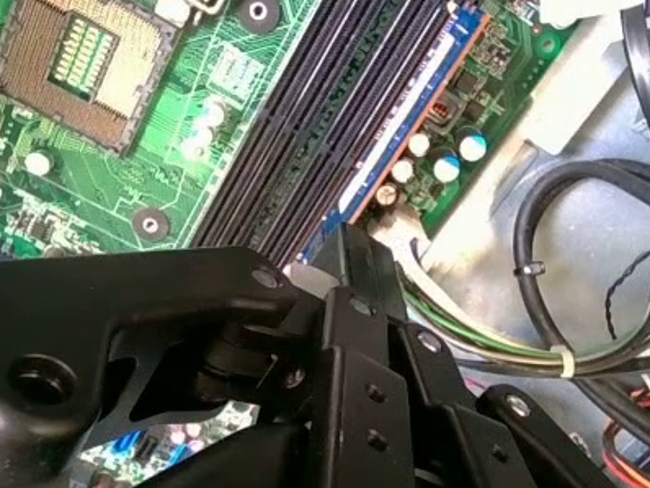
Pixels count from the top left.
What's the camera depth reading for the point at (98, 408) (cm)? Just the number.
7.0
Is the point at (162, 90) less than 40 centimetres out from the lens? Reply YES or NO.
YES
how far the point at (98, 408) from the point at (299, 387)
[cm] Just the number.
4.1
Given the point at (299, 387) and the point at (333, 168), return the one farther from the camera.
point at (333, 168)
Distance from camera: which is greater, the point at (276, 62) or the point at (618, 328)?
point at (618, 328)
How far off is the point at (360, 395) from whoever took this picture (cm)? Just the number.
8.8
